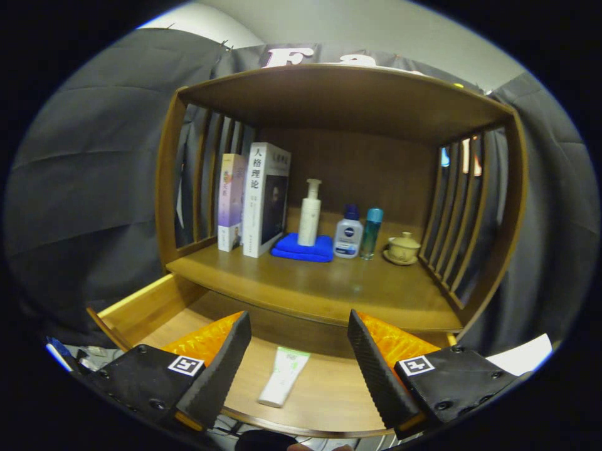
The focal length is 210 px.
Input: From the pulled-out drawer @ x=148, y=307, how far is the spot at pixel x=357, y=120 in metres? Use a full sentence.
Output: Measured point to point, the pulled-out drawer @ x=148, y=307 and the spot at pixel x=357, y=120 are 0.595 m apart.
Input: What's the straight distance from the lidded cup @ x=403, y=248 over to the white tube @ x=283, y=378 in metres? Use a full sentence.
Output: The segment joining the lidded cup @ x=403, y=248 and the white tube @ x=283, y=378 has a length of 0.395 m.
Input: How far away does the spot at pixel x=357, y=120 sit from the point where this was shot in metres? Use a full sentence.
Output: Looking through the camera, the spot at pixel x=357, y=120 is about 0.391 m away.
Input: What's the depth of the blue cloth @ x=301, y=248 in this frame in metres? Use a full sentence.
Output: The blue cloth @ x=301, y=248 lies at roughly 0.431 m from the camera.
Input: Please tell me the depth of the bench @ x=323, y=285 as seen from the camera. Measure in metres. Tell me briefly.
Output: The bench @ x=323, y=285 appears at a camera distance of 0.335 m.
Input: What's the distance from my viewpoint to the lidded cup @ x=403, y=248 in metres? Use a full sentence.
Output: The picture puts the lidded cup @ x=403, y=248 at a depth of 0.434 m.
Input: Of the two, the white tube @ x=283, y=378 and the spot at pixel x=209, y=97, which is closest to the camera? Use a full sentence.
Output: Comparing the white tube @ x=283, y=378 and the spot at pixel x=209, y=97, the smaller distance from the camera belongs to the white tube @ x=283, y=378.
